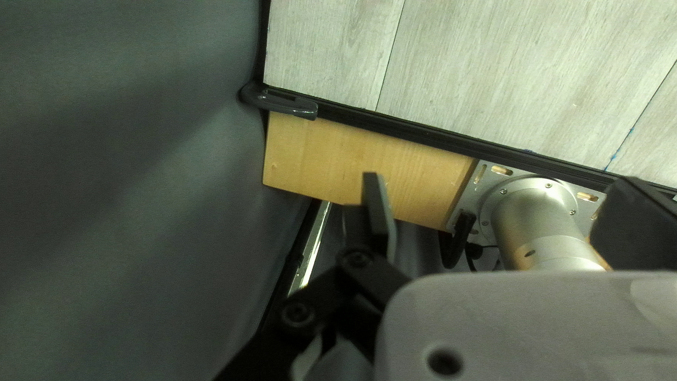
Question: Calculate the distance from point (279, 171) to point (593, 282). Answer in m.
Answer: Best guess: 0.517 m.

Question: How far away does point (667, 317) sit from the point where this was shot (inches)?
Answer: About 2.8 in.

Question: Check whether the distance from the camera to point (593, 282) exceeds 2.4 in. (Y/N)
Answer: Y

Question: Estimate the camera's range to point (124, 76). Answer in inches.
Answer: It's about 11.3 in away.

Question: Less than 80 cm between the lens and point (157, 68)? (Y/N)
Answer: Y

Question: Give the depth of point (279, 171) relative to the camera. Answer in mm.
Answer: Maybe 574 mm.

